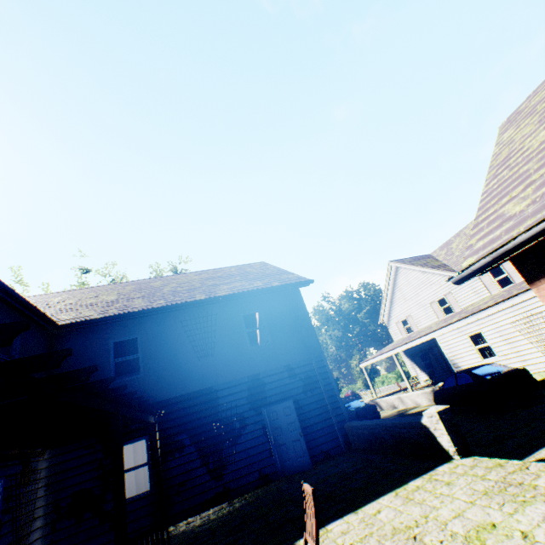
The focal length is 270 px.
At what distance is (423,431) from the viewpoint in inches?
268

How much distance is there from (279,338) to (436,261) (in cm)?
2015

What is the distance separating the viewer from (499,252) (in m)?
4.28

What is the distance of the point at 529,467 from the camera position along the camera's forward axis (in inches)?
182

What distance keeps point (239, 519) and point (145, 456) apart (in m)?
13.1

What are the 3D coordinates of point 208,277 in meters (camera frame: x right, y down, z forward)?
(-3.78, 0.28, 16.00)

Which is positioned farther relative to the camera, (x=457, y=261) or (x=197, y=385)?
(x=457, y=261)

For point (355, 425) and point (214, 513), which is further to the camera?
point (355, 425)

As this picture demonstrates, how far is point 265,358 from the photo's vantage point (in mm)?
11148

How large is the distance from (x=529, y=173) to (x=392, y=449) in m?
7.74

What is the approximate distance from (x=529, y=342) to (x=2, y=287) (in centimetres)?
2034

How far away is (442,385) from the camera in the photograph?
13.5 m

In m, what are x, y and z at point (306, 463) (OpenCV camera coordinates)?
(1.13, 6.45, 9.19)

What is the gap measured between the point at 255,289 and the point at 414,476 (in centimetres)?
838

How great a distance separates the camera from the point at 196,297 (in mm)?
11836

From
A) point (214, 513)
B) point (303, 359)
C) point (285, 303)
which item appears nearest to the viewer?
point (214, 513)

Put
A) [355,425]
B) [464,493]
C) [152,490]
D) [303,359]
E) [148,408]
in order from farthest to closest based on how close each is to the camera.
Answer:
[303,359], [355,425], [152,490], [148,408], [464,493]

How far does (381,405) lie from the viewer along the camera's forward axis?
21734mm

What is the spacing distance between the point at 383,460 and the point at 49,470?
977cm

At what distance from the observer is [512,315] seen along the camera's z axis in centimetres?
1354

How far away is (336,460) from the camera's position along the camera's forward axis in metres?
9.20

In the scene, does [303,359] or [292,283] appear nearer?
[303,359]

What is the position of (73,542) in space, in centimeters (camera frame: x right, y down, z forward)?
(-549, 746, 752)
